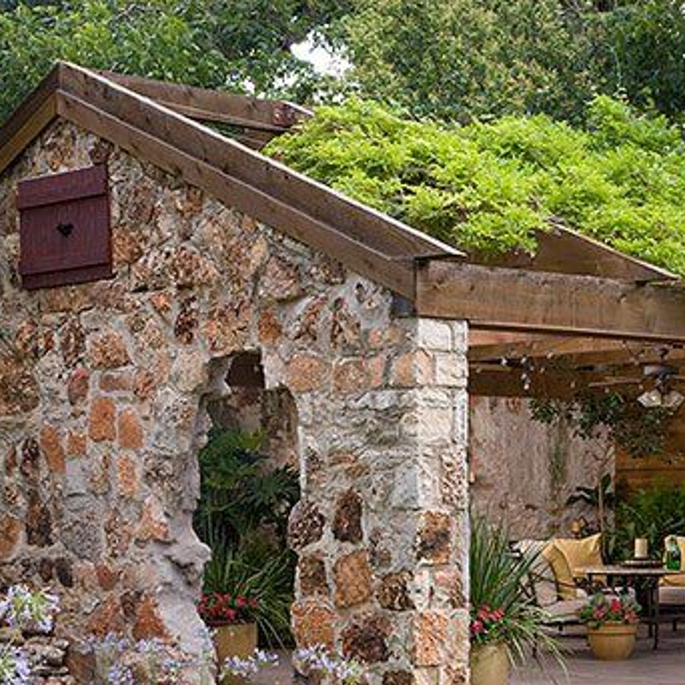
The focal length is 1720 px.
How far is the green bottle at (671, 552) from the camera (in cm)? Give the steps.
Opposite edges: (672, 535), (672, 570)
True span ≈ 29.0 cm
Span in the image = 570 − 535 = 35 px
Distance = focal length × true span ÷ span in the image = 1720 × 29.0 ÷ 35 = 1425.1 cm
